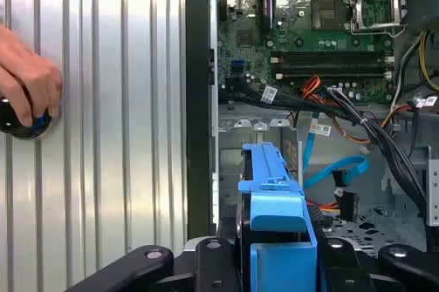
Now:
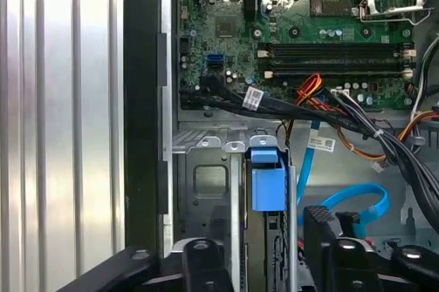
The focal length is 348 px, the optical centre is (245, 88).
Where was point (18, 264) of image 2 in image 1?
[79, 227]
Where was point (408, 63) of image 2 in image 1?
[388, 67]
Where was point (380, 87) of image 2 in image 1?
[366, 86]
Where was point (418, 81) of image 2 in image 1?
[397, 81]
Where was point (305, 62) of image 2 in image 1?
[308, 66]
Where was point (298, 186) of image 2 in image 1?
[304, 161]
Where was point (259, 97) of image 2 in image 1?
[274, 93]
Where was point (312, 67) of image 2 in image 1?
[313, 70]
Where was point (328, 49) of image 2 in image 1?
[326, 56]
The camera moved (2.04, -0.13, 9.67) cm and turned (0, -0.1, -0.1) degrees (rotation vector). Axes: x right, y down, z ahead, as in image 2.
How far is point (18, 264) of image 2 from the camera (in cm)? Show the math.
Same point in image 1: (79, 227)
Lens distortion: small
With the camera's turn undone = (79, 227) rotated by (0, 0.1, 0.1) degrees = (80, 227)
Disparity in x = 80 - 18 = 62 px
Pixels from centre = 80 - 245 = -165 px
Depth = (focal length * move right - pixels from centre * move ahead) / disparity = (348 * 2.04 - (-165) * 9.67) / 62 = (709.92 - (-1595.55)) / 62 = 2305.47 / 62 = 37.2 cm
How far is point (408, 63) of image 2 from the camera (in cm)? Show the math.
Same point in image 1: (388, 67)
Lens distortion: small
With the camera's turn undone = (388, 67) rotated by (0, 0.1, 0.1) degrees = (389, 67)
Disparity in x = 389 - 408 = -19 px
Pixels from centre = 389 - 245 = 144 px
Depth = (focal length * move right - pixels from centre * move ahead) / disparity = (348 * 2.04 - 144 * 9.67) / (-19) = (709.92 - 1392.48) / (-19) = -682.56 / (-19) = 35.9 cm
